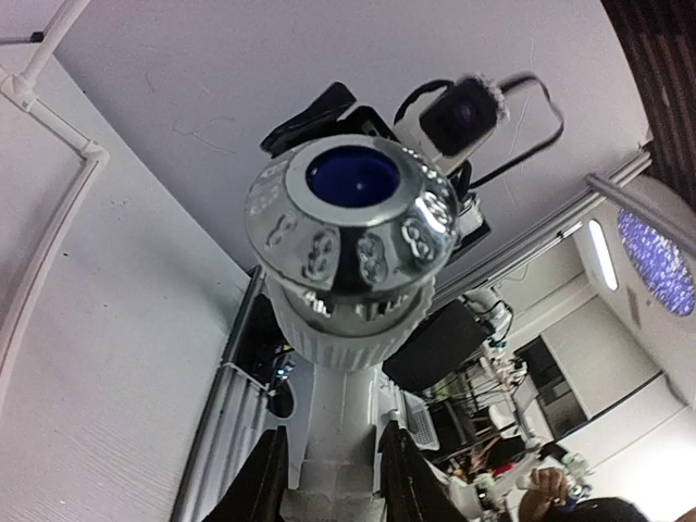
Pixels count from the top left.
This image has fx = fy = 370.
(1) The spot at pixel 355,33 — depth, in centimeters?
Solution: roughly 57.5 cm
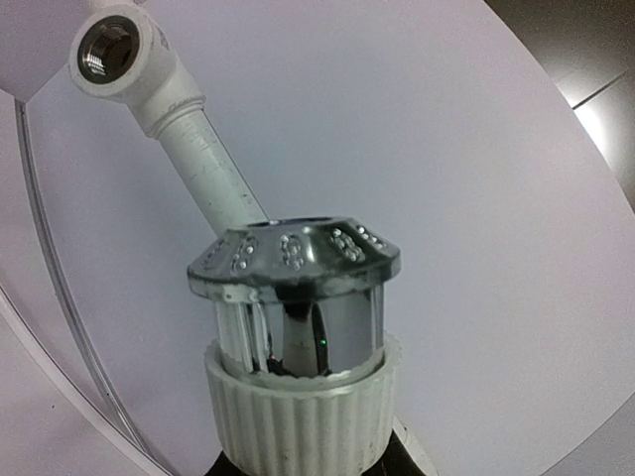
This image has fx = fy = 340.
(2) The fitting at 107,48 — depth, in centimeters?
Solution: roughly 11.1 cm
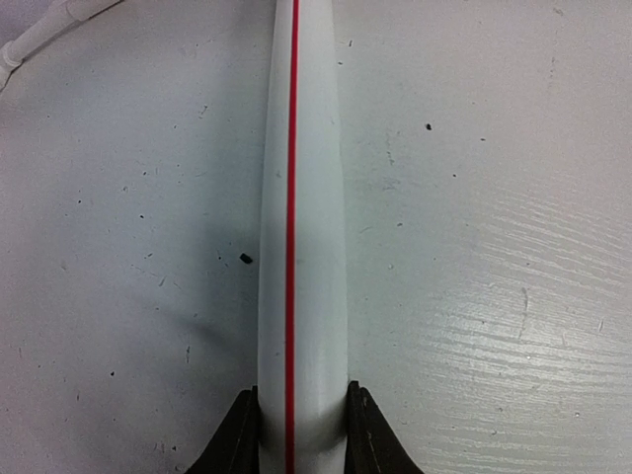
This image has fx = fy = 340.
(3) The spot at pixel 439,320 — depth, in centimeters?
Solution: roughly 9.5 cm
